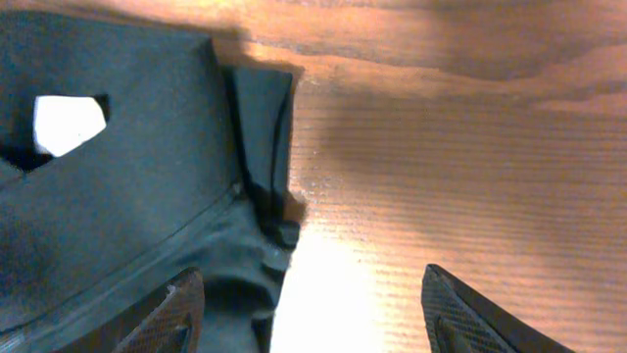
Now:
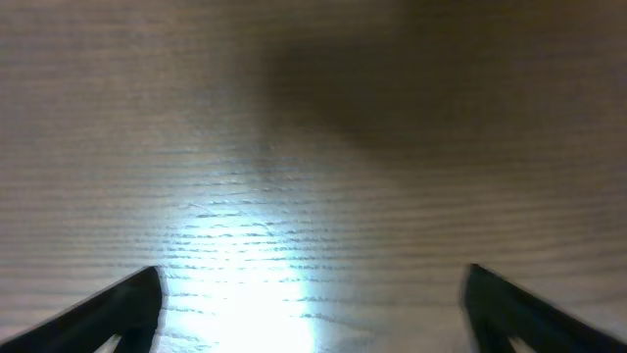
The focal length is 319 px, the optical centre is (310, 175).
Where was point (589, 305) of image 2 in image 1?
out of view
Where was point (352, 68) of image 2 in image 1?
[447, 175]
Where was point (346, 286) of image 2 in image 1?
out of view
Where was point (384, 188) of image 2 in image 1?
hidden
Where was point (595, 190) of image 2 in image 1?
out of view
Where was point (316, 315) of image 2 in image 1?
out of view
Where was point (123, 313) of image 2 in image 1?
on the gripper
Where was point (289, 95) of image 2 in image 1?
[386, 193]
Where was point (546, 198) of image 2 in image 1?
out of view
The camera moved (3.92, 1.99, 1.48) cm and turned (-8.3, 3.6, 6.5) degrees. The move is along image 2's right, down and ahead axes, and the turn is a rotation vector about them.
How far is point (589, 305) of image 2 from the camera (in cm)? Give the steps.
Same point in image 1: out of view, so can't triangulate
Estimated depth ≈ 17.3 cm
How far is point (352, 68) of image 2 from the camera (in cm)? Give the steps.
Same point in image 1: (447, 175)
Lens distortion: small
With the camera's turn undone = (447, 175) rotated by (8.3, -3.6, -6.5) degrees = (422, 115)
Disparity in x = 422 - 352 = 70 px
Pixels from centre = 422 - 310 = 112 px
Depth = (focal length · move right - pixels from centre · move ahead) / disparity = (319 · 3.92 - 112 · 1.48) / 70 = (1250.48 - 165.76) / 70 = 1084.72 / 70 = 15.5 cm
